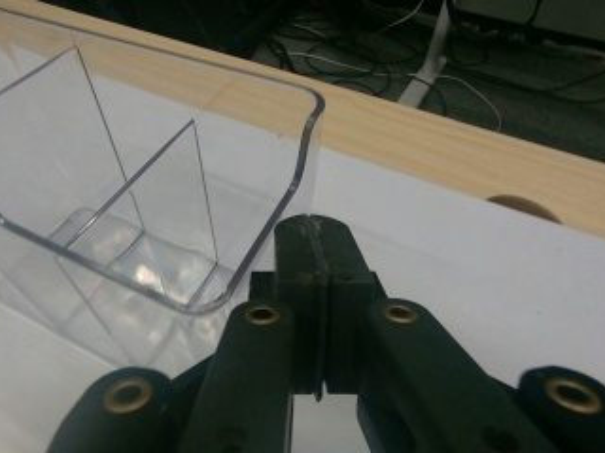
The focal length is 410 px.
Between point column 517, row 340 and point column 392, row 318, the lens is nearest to point column 392, row 318.
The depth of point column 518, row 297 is 7.3 in.
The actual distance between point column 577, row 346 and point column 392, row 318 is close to 5.7 in.
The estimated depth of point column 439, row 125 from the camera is 11.8 in.
